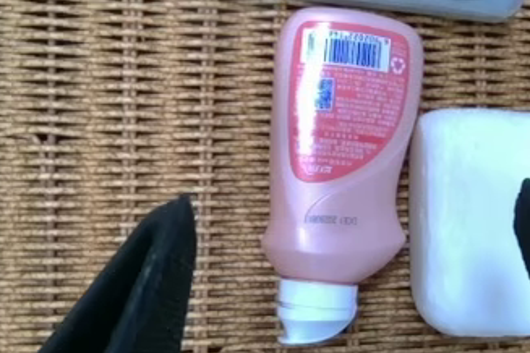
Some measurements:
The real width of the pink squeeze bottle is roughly 45 millimetres.
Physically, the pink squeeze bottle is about 115 millimetres in length.
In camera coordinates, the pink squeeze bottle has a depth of 184 millimetres.
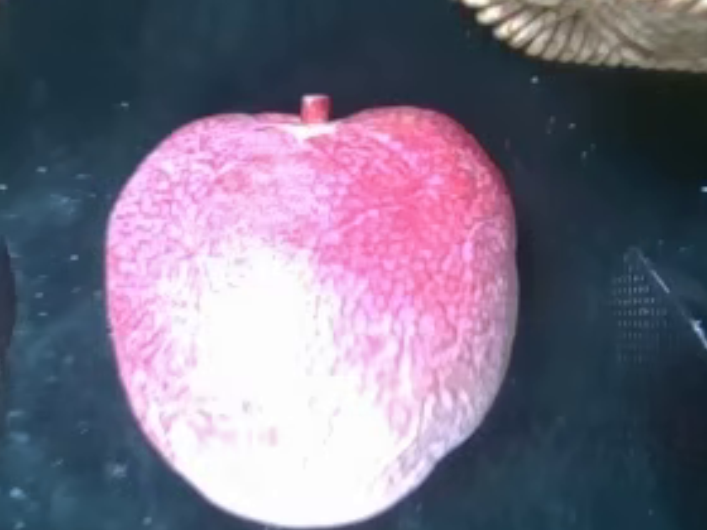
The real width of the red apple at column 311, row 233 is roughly 61 millimetres.
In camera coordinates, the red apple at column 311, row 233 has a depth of 107 millimetres.
